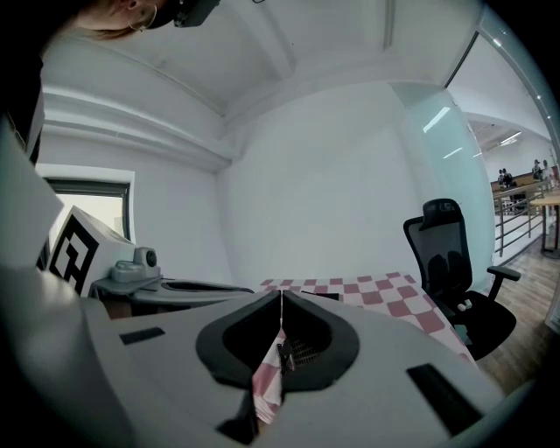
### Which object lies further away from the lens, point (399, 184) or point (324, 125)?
point (324, 125)

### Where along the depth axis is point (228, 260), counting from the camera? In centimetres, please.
168.5

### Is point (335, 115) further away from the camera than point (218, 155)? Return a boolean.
false

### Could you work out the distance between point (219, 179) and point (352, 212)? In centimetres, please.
167.0

